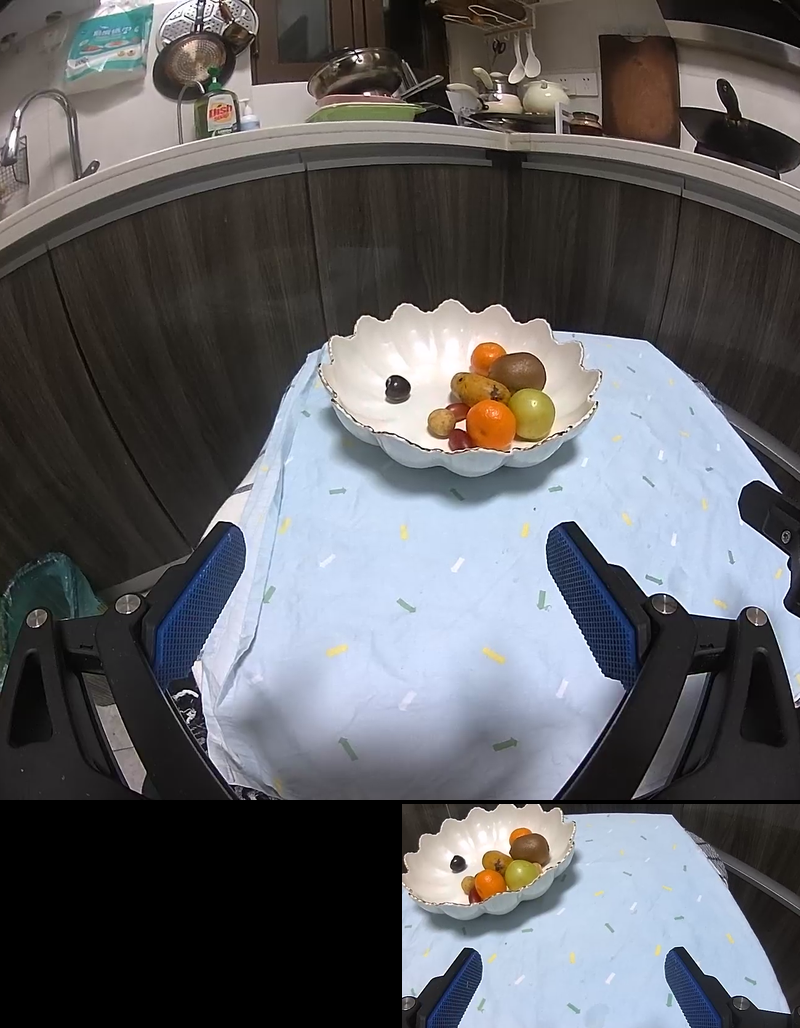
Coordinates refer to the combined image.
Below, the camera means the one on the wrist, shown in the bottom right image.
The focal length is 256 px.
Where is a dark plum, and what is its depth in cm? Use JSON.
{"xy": [458, 863], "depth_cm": 40.8}
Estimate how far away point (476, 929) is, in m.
0.32
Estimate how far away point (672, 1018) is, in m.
0.20
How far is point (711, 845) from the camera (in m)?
0.51
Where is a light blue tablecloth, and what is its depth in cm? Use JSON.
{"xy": [611, 946], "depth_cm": 28.4}
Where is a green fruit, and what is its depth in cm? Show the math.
Position in the image: (520, 873)
Edges: (506, 883), (532, 864)
Size in the image = sqrt((532 - 506)**2 + (883 - 864)**2) = 32 px
Actual size ~ 4.4 cm
Depth = focal length * actual size / size in the image = 256 * 4.4 / 32 = 35.2 cm
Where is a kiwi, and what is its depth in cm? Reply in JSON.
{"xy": [530, 848], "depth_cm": 37.9}
